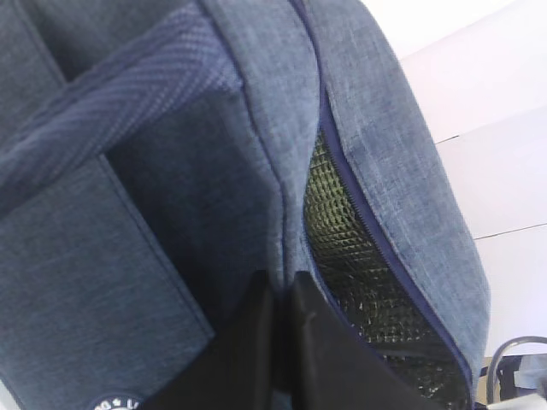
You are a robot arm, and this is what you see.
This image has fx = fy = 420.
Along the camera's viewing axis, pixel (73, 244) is 11.0 centimetres out.
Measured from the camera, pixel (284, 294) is 10.2 centimetres away.
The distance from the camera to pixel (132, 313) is 11.2 centimetres.
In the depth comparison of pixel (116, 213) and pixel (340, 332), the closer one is pixel (340, 332).
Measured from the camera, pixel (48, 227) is 10.9 centimetres away.
